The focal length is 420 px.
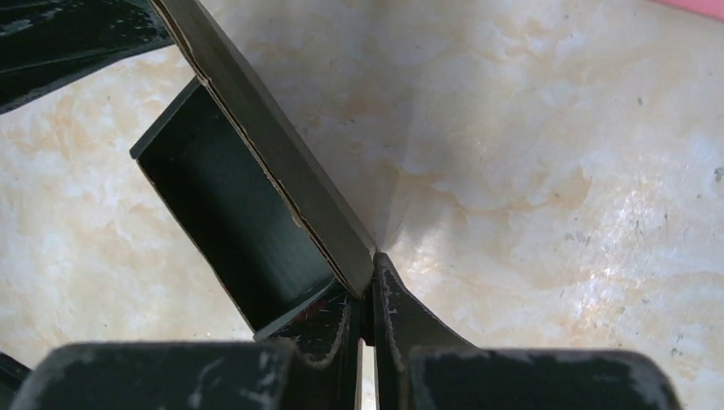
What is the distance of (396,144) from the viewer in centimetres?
21.5

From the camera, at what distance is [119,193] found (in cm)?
28.9

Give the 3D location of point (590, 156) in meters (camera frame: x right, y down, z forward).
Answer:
(0.103, -0.022, 0.184)

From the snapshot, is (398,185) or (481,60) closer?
(481,60)

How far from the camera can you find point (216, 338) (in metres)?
0.285

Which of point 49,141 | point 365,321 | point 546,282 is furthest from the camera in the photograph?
point 49,141

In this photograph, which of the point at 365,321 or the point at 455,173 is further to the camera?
the point at 455,173

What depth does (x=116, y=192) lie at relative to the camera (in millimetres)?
290

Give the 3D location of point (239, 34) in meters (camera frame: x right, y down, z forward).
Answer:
(-0.067, -0.094, 0.234)

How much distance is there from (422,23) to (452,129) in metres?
0.052

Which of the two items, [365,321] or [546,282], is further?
[546,282]

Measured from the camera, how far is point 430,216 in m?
0.215

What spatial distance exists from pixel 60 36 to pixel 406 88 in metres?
0.138

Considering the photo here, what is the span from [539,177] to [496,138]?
0.027m

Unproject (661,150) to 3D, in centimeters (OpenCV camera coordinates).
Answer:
(12.9, -2.4, 17.3)

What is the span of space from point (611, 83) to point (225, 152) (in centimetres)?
19.6

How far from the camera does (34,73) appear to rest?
144mm

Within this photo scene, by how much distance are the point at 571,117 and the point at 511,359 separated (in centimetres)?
18.0

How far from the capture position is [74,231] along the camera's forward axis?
31.2cm

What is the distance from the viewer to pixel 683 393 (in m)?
0.188

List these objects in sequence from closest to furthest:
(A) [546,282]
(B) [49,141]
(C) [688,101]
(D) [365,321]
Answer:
(D) [365,321] < (C) [688,101] < (A) [546,282] < (B) [49,141]

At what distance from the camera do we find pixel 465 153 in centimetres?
20.3

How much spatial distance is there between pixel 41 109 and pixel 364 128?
0.240m
